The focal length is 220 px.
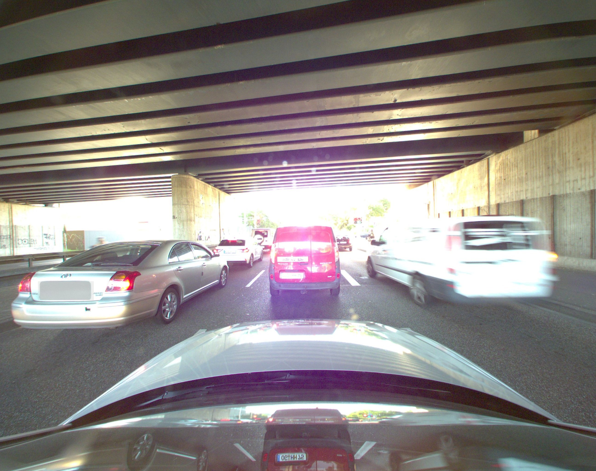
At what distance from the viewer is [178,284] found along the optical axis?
13.8ft

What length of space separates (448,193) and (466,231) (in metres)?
11.3

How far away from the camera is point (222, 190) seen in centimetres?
1918

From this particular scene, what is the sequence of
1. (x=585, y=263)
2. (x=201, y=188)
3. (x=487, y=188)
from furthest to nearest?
1. (x=201, y=188)
2. (x=487, y=188)
3. (x=585, y=263)

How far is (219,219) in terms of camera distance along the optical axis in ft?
54.9

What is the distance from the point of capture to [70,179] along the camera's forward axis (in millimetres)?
14417

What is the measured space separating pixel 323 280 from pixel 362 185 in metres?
14.8

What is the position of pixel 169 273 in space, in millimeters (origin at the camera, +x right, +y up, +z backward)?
(-2334, -677, -3912)

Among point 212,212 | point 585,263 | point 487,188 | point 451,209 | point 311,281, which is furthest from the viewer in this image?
point 212,212

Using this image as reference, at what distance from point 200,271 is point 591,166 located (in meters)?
11.2

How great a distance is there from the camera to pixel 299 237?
17.1ft

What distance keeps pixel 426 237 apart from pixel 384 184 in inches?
580

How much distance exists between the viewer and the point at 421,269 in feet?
15.1

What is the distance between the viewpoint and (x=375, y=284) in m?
6.77

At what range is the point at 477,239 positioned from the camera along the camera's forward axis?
12.2 ft

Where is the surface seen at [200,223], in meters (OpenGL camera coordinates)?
(-6.22, 0.65, -13.61)

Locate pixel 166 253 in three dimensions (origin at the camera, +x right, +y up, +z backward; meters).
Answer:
(-2.47, -0.35, -4.05)

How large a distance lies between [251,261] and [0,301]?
6.91 m

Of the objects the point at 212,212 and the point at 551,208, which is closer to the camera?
the point at 551,208

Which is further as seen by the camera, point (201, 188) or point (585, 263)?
point (201, 188)

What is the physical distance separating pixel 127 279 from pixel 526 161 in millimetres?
12684

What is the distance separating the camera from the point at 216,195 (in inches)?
645

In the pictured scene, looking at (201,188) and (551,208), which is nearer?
(551,208)
